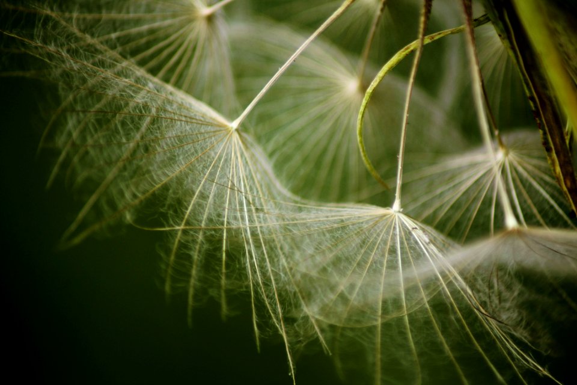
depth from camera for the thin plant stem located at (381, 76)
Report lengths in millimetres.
~42 millimetres
